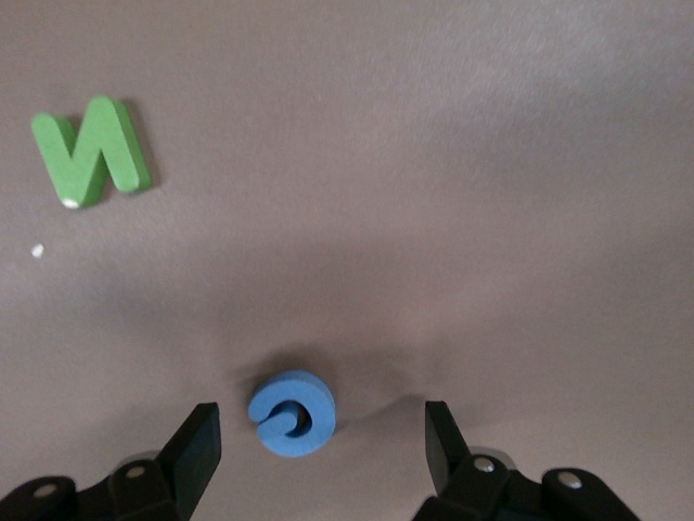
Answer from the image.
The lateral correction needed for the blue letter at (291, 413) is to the left.
